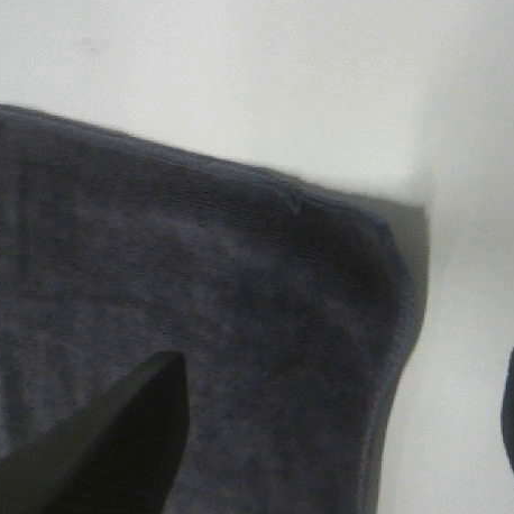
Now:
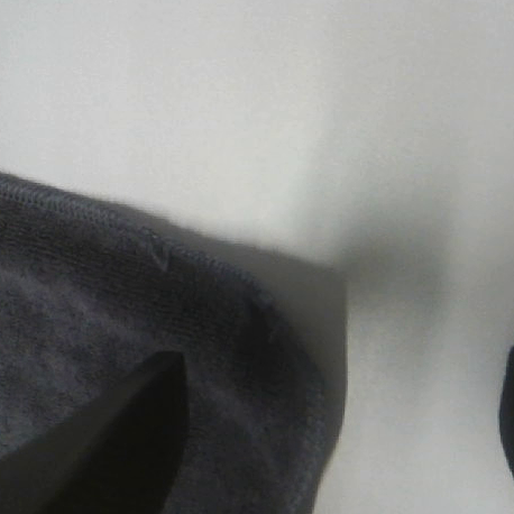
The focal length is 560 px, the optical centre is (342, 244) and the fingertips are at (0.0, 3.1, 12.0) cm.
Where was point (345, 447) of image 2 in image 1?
[424, 341]
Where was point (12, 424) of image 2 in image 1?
[151, 345]
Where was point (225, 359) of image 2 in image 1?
[339, 276]
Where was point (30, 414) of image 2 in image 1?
[170, 335]
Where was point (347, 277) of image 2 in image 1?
[431, 214]
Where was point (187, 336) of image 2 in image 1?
[312, 259]
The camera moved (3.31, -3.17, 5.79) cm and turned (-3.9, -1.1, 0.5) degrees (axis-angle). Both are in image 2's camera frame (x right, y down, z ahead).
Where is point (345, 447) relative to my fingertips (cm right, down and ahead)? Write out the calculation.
In image 1: (424, 341)
Lens distortion: small
Corrected for the turn = (424, 341) rotated by (3.9, 1.1, -0.5) degrees = (435, 302)
Disparity in y = 302 - 447 = -145 px
Pixels from centre = 302 - 244 = 58 px
Depth = (focal length * move down - pixels from centre * move ahead) / disparity = (560 * (-3.17) - 58 * 5.79) / (-145) = (-1775.2 - 335.82) / (-145) = -2111.02 / (-145) = 14.6 cm
Right of the camera = (x - centre x) * depth / focal length = (345 - 342) * 14.6 / 560 = 0.1 cm
Down from the camera = (y - centre y) * depth / focal length = (447 - 244) * 14.6 / 560 = 5.3 cm
From the fingertips = (right, down, depth) - fingertips = (0.1, 5.3, 14.6) - (0.0, 3.1, 12.0) = (0.1, 2.2, 2.6) cm
Would closing now pinch that exact spot? no
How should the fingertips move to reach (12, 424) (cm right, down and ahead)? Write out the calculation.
In image 1: (151, 345)
Lens distortion: small
Corrected for the turn = (151, 345) rotated by (3.9, 1.1, -0.5) degrees = (165, 307)
Disparity in x = 165 - 12 = 153 px
Pixels from centre = 165 - 342 = -177 px
Depth = (focal length * move right - pixels from centre * move ahead) / disparity = (560 * 3.31 - (-177) * 5.79) / 153 = (1853.6 - (-1024.83)) / 153 = 2878.43 / 153 = 18.8 cm
Right of the camera ~ -10.9 cm
Down from the camera ~ 6.0 cm
From the fingertips = (right, down, depth) - fingertips = (-10.9, 6.0, 18.8) - (0.0, 3.1, 12.0) = (-10.9, 2.9, 6.8) cm
Would closing now pinch that exact spot? no
